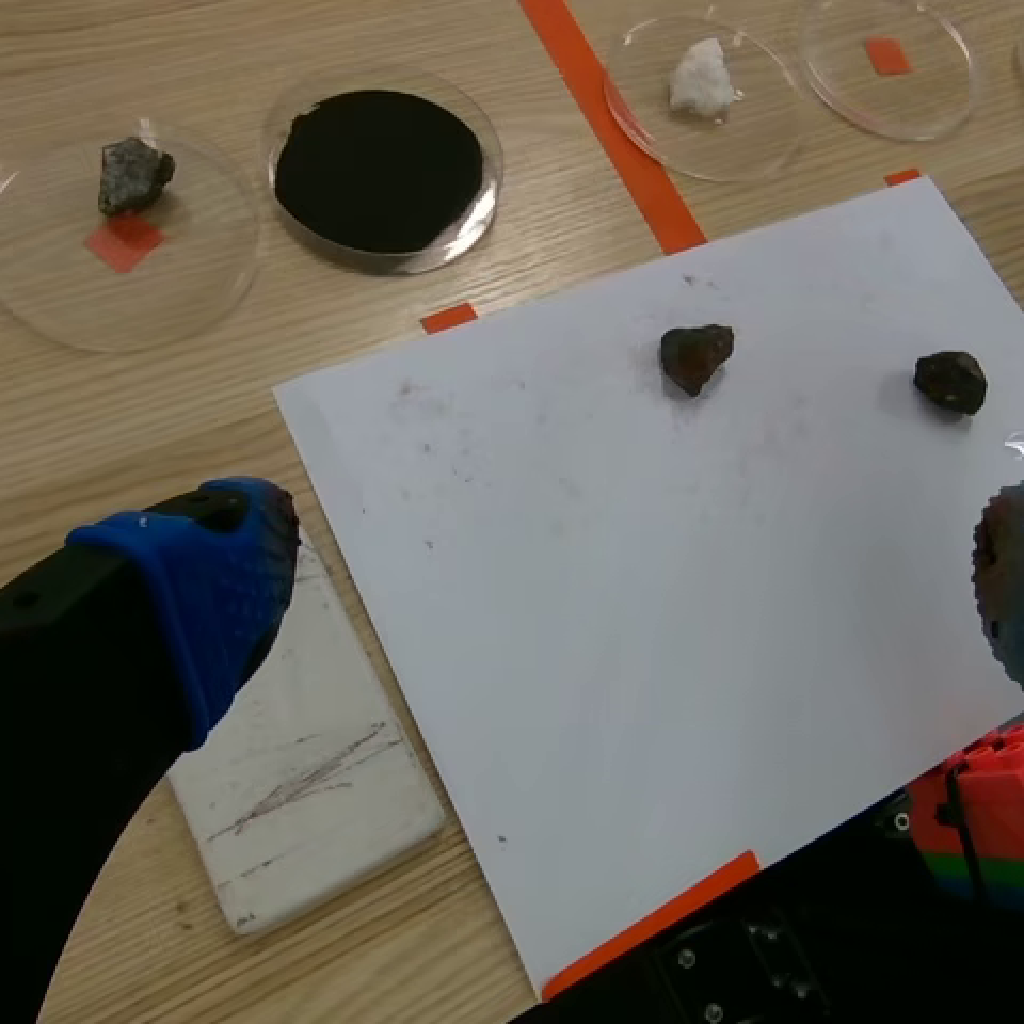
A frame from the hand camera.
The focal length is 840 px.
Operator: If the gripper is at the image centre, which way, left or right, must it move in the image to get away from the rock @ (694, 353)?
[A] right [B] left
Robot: B
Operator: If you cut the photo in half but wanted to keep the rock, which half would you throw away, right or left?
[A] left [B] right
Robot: A
